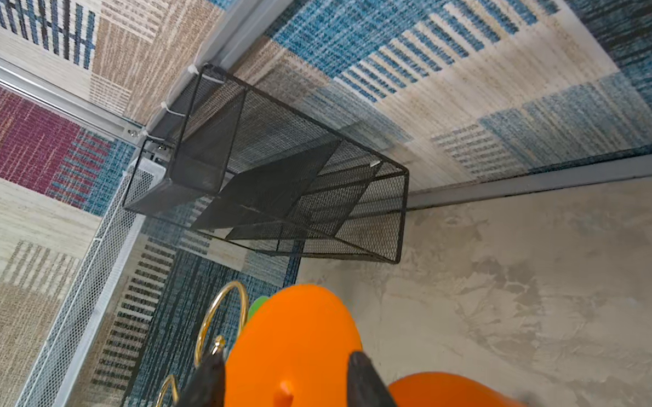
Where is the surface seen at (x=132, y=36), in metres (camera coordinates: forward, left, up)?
(0.411, 0.236, 0.190)

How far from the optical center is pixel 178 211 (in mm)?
732

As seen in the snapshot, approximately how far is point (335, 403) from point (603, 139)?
0.423 metres

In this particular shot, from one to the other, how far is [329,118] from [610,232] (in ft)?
1.048

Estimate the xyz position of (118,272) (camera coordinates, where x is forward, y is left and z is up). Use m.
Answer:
(0.576, 0.337, -0.104)

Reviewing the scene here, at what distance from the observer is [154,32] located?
39.6 centimetres

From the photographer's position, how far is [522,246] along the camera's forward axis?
455 mm

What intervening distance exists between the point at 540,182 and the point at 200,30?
1.412 ft

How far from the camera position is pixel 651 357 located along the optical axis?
34.5 centimetres

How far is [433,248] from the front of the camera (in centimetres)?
55.0

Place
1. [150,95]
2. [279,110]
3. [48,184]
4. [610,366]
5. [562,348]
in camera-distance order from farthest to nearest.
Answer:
[48,184]
[150,95]
[279,110]
[562,348]
[610,366]

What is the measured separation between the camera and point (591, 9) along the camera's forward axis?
286 millimetres

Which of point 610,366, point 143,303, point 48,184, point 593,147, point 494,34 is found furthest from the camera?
point 143,303

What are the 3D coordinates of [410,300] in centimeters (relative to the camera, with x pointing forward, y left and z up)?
(55.1, -11.4, -12.3)

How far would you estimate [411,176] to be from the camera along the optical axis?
59.1cm

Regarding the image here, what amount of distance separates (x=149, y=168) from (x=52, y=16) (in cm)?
26.5

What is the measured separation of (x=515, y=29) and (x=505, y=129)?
0.456 ft

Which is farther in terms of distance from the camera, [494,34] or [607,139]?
[607,139]

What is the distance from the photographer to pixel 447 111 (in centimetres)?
43.3

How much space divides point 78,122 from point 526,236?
727 mm

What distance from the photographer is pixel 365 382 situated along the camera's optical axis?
86 millimetres

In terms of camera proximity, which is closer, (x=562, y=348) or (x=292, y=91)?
(x=562, y=348)
